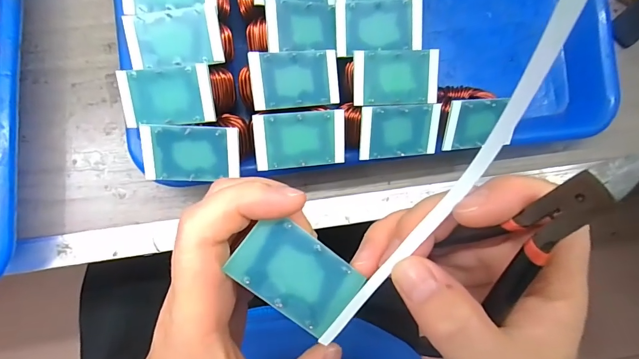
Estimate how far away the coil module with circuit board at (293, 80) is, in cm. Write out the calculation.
Edges: (250, 80), (338, 80)
True span ≈ 4.9 cm
Apparent span = 338 - 250 = 88 px
Focal length ≈ 360 px
Depth = focal length · true span / apparent span = 360 · 4.9 / 88 = 20.0 cm
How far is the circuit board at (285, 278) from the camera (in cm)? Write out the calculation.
Edges: (245, 238), (343, 310)
True span ≈ 4.8 cm
Apparent span = √((343 - 245)² + (310 - 238)²) = 122 px
Depth = focal length · true span / apparent span = 360 · 4.8 / 122 = 14.2 cm
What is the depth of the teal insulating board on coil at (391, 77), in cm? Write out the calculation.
Edges: (353, 77), (438, 76)
True span ≈ 4.9 cm
Apparent span = √((438 - 353)² + (77 - 76)²) = 85 px
Depth = focal length · true span / apparent span = 360 · 4.9 / 85 = 20.8 cm
